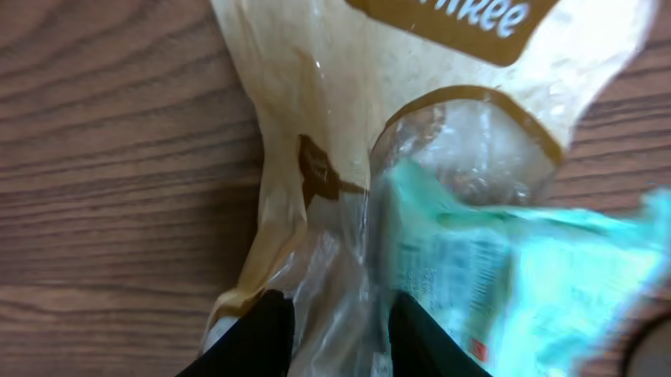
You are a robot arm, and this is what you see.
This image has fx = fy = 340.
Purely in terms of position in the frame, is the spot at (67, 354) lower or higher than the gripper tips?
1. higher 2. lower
2. lower
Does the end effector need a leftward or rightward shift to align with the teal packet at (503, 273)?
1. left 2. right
2. right
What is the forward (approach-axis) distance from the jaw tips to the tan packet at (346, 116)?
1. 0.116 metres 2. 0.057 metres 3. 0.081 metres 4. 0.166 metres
2. 0.057 metres
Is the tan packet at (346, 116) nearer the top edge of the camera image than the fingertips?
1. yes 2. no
1. yes
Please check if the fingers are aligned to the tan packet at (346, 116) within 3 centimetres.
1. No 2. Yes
1. No
